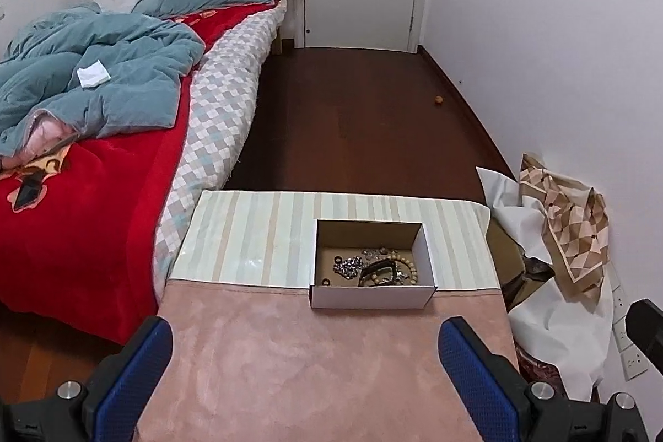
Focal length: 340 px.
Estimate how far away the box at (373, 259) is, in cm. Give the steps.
Actual size: about 13.9 cm
Endpoints: (372, 308), (375, 221)
Size in the image = sqrt((375 - 372)^2 + (308 - 221)^2) = 87 px
Distance = focal length * actual size / size in the image = 340 * 13.9 / 87 = 54.3 cm
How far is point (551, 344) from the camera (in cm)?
68.6
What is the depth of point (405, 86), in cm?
191.4
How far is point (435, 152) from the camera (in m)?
1.48
